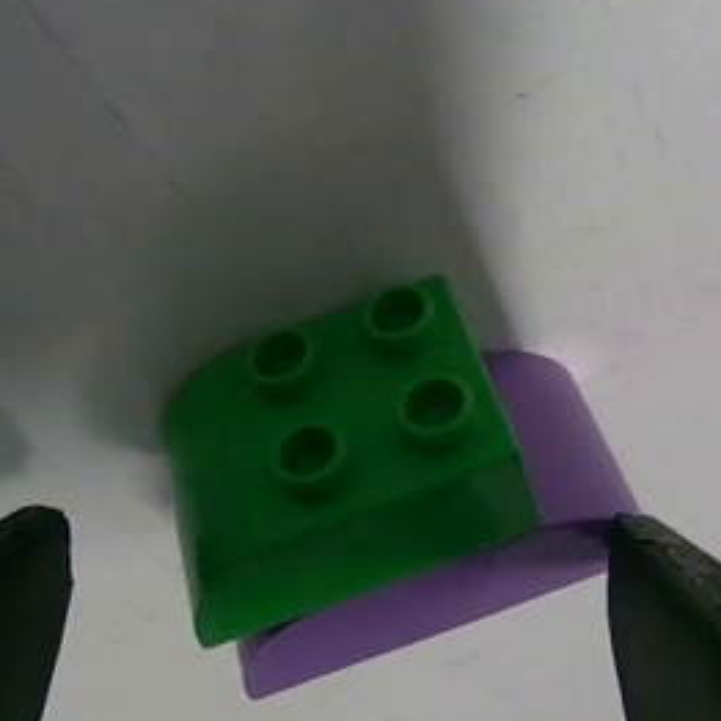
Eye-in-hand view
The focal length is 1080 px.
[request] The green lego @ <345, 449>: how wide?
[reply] 4.4 cm
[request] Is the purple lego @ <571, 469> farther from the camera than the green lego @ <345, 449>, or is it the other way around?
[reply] the purple lego
